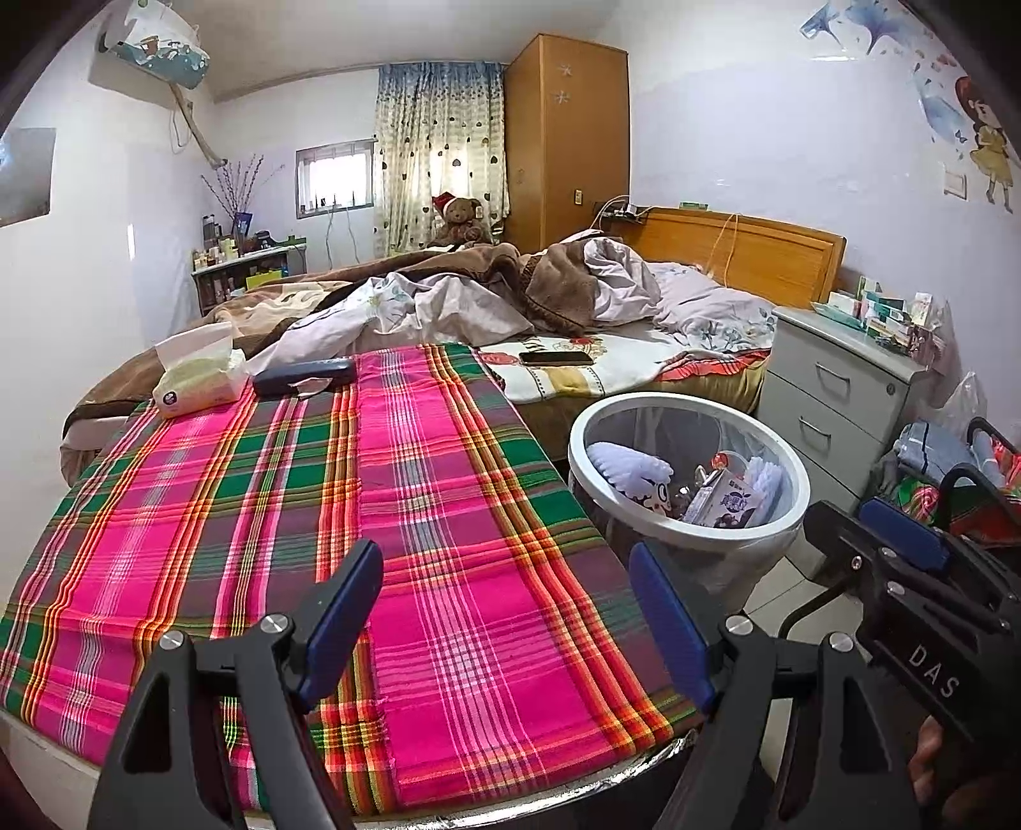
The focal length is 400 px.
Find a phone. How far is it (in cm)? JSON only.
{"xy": [533, 358], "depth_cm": 83.7}
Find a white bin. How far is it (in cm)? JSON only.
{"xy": [686, 430], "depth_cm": 43.0}
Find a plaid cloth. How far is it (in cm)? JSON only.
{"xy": [505, 666], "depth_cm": 17.3}
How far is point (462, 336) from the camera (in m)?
0.904
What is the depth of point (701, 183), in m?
1.302
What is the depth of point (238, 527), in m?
0.249
